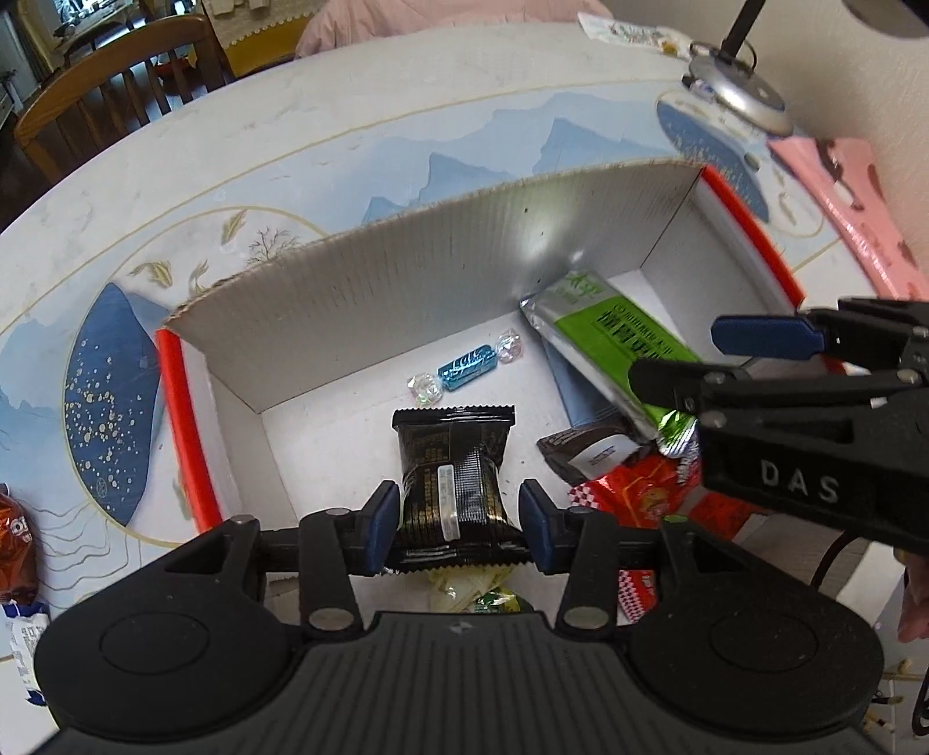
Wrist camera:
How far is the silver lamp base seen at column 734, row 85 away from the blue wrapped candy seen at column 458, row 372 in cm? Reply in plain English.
About 56.7 cm.

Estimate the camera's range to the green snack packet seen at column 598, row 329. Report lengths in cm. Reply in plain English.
That's 21.2 cm.

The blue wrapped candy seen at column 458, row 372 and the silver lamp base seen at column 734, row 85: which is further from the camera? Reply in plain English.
The silver lamp base is further away.

